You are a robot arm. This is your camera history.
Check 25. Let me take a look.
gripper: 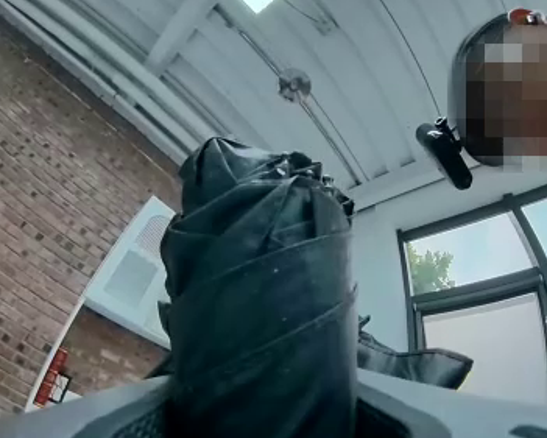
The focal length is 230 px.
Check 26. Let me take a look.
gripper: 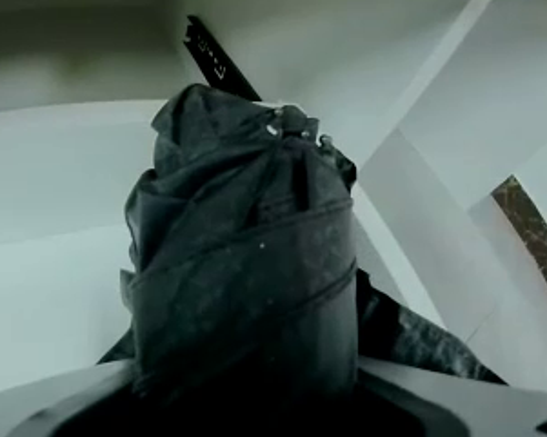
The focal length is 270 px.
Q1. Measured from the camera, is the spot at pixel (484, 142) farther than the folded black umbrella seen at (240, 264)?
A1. yes

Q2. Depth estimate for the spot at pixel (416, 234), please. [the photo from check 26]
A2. 51.4 centimeters.

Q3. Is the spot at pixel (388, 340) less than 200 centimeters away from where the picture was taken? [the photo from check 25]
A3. yes

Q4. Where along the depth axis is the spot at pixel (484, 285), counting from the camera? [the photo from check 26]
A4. 52.9 centimeters.

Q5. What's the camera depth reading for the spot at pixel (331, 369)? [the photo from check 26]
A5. 7.2 centimeters or so.

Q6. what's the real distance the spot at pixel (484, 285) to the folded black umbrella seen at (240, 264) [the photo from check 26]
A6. About 67.2 centimeters, straight-line.

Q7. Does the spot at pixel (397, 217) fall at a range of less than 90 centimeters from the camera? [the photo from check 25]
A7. no

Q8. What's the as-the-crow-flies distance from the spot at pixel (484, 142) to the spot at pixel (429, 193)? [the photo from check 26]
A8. Somewhere around 18.9 centimeters.

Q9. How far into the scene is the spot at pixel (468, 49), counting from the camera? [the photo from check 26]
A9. Depth: 52.2 centimeters.

